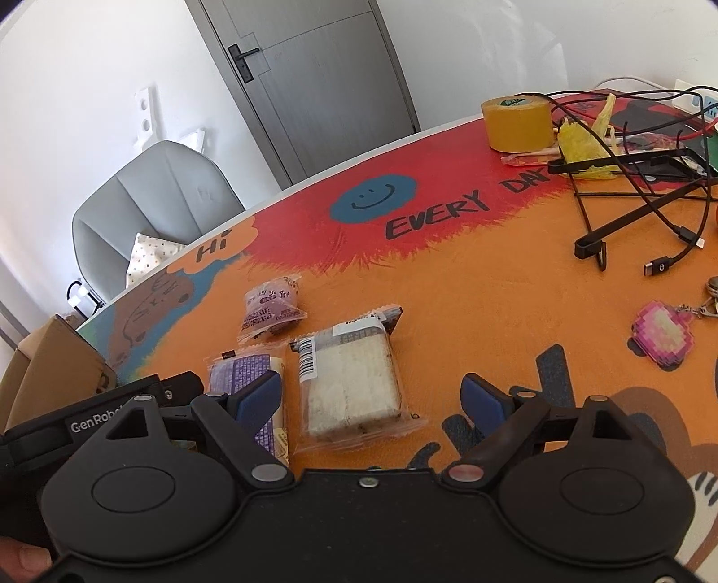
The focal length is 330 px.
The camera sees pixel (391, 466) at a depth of 14.8 centimetres.
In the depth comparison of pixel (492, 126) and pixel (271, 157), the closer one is pixel (492, 126).
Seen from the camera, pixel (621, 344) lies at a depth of 14.3 centimetres.
